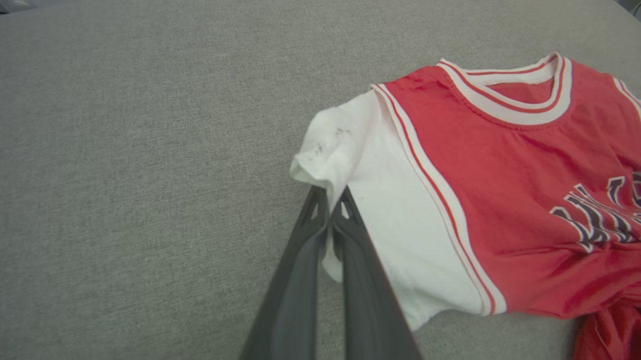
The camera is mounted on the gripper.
Depth-wise, point x=268, y=197 or point x=428, y=110: which comes first?
A: point x=428, y=110 B: point x=268, y=197
B

Of point x=228, y=18 and point x=550, y=152, is the latter farther from the camera?
A: No B: Yes
A

Can you measure point x=268, y=197 to point x=135, y=290?
A: 9 centimeters B: 6 centimeters C: 4 centimeters D: 13 centimeters
A

Tell me how far into the scene point x=112, y=338 sits, measured from the camera.
A: 4 centimeters B: 7 centimeters C: 12 centimeters D: 2 centimeters
C

how far between point x=459, y=244 and point x=112, y=338
A: 42 centimeters B: 20 centimeters C: 10 centimeters D: 5 centimeters
B

